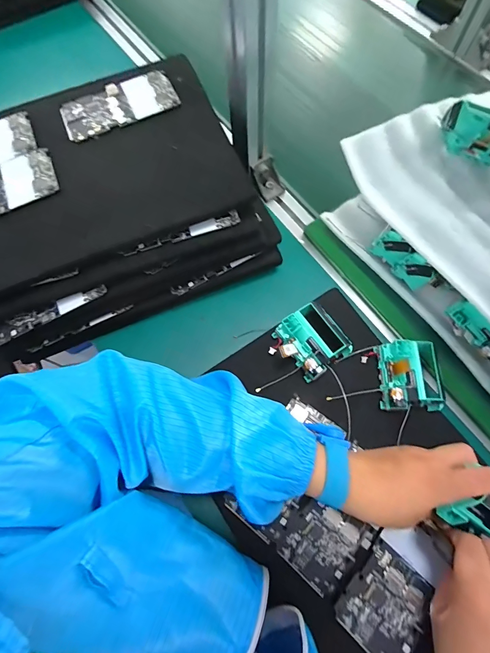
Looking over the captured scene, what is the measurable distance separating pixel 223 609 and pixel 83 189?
399 mm

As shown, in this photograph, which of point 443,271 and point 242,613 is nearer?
point 242,613

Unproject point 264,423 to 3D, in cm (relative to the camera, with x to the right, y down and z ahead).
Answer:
(1.6, 8.1, 28.0)

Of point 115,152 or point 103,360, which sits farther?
point 115,152

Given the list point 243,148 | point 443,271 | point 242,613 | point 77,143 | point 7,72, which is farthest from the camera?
point 7,72

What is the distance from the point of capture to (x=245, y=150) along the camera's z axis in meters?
0.443

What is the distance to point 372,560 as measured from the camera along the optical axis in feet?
1.019

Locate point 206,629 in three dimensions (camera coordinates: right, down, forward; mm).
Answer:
(-25, 197, 219)

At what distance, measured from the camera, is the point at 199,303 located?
0.446 metres

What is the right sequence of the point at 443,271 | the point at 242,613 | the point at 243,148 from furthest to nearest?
the point at 243,148 > the point at 443,271 > the point at 242,613

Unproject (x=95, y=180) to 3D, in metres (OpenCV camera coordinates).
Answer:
(-0.161, -0.158, 0.364)

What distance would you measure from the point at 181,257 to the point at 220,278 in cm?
6.3

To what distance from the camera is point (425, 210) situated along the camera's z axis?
0.366 meters

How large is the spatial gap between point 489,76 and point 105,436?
0.795 meters

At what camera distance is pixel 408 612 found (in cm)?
29.4

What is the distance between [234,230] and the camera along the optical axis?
0.366m

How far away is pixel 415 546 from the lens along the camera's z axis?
0.317 m

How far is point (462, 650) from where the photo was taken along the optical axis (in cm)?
23.9

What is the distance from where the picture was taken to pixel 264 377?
0.376 m

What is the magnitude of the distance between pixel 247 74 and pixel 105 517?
41.9cm

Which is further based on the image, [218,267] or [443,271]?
[218,267]

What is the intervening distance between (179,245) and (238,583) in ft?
1.009

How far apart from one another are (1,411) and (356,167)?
0.407 m
